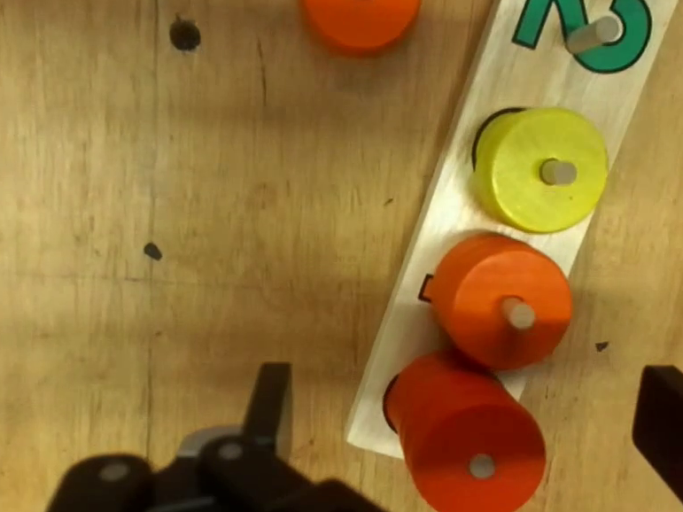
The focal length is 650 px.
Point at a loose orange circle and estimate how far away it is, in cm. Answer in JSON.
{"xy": [362, 11], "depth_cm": 19.8}
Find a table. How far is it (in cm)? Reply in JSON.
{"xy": [42, 201], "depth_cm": 21.3}
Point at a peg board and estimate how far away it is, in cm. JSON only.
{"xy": [427, 236], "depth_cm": 21.3}
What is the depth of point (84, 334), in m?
0.22
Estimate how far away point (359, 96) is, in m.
0.21
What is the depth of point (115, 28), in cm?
20.3
